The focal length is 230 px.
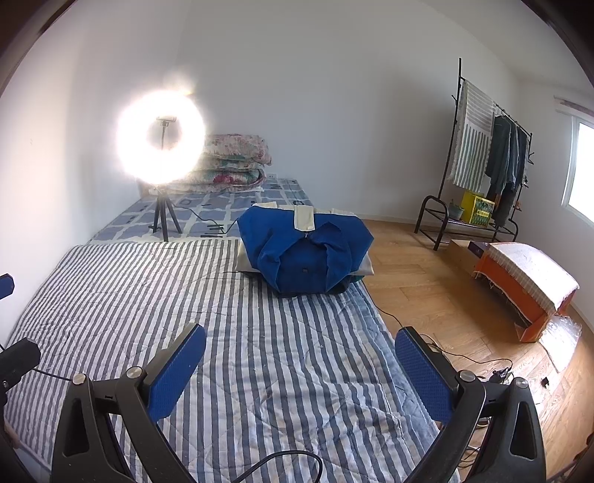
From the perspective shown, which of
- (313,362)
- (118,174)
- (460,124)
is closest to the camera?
(313,362)

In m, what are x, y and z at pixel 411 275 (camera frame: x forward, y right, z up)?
(1.248, 0.674, -0.105)

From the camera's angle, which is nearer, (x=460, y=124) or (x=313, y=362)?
(x=313, y=362)

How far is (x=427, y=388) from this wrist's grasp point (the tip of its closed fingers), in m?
0.079

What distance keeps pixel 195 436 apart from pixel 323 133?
69.95 inches

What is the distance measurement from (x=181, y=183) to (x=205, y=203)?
0.857ft

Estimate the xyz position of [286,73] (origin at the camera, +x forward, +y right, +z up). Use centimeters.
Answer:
(122.9, -9.5, 130.7)

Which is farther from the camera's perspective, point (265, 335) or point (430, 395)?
point (265, 335)

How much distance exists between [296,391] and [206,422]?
0.145 m

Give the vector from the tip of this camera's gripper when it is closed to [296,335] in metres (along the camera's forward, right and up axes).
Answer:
(0.280, -0.006, -0.109)

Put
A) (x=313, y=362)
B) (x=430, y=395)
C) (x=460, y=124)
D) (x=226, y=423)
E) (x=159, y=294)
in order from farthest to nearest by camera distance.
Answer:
(x=460, y=124)
(x=159, y=294)
(x=313, y=362)
(x=226, y=423)
(x=430, y=395)

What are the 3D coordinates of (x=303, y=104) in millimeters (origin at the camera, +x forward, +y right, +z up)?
(1378, 27, 1102)

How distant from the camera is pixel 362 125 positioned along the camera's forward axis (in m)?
1.510

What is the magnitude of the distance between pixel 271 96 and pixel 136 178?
1.052 meters

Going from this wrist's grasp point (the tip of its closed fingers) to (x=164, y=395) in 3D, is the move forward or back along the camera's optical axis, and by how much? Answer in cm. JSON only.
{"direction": "back", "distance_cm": 7.0}

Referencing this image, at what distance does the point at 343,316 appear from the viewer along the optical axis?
1.520ft

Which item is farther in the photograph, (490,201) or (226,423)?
(490,201)

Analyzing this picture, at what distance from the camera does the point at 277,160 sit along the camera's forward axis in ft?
5.170

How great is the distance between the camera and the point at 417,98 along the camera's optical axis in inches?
54.56

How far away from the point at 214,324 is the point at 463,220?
2.117m

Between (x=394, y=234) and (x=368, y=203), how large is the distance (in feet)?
1.180

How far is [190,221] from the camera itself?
0.824m

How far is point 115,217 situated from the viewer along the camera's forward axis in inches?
32.94

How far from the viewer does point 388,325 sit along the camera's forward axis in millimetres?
890

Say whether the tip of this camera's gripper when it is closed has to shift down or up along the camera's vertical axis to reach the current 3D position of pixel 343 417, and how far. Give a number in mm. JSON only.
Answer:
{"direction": "down", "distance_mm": 195}

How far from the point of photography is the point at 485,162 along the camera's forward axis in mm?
1398

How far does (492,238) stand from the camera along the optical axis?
1.996 meters
